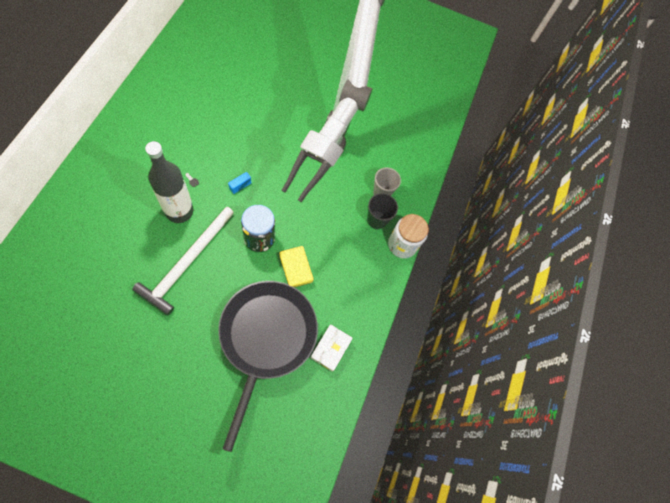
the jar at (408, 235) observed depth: 1.2 m
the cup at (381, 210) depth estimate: 1.4 m
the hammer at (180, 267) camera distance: 1.2 m
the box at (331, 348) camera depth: 1.2 m
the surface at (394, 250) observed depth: 1.3 m
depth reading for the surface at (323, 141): 1.0 m
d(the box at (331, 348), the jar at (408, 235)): 0.3 m
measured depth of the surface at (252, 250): 1.3 m
